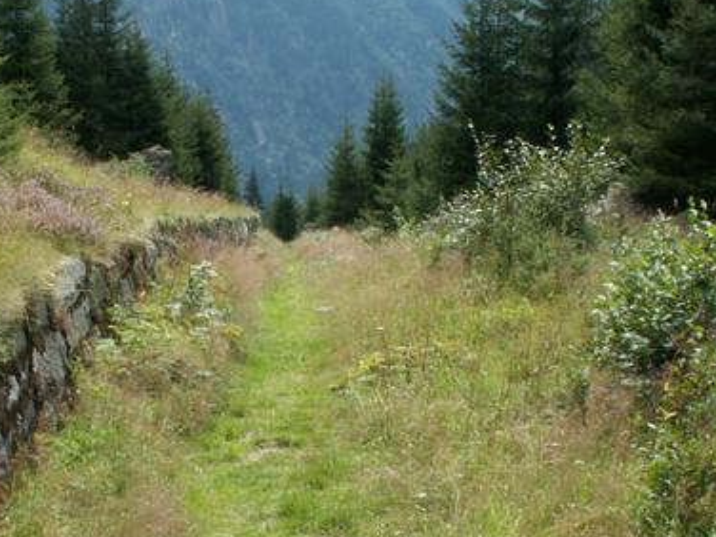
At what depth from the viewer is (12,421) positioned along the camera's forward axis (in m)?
5.90

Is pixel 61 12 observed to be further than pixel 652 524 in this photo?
Yes

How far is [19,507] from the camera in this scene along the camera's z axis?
5233mm

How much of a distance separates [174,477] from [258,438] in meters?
1.32

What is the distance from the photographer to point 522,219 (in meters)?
11.9

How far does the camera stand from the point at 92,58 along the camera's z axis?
3210 cm

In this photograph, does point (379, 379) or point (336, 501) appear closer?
point (336, 501)

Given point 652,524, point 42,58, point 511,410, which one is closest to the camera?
point 652,524

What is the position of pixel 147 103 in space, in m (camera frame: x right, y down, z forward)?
(-8.95, -6.99, 33.87)

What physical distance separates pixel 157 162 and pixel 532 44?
1457 centimetres

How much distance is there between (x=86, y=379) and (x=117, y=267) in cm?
267

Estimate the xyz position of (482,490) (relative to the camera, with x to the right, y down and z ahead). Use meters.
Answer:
(0.87, 1.56, 5.72)

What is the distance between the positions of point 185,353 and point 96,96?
25.5 m

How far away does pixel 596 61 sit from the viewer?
24.6 m

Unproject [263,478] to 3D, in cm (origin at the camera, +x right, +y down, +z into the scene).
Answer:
(-84, 189, 709)

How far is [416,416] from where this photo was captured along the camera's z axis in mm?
7291

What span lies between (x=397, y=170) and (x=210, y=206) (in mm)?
15703

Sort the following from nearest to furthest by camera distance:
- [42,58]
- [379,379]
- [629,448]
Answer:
[629,448] → [379,379] → [42,58]

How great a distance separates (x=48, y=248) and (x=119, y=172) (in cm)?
1161

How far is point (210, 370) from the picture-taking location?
30.7ft

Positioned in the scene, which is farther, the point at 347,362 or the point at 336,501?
the point at 347,362

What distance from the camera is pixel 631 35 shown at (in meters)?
18.1

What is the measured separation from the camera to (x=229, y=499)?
670cm
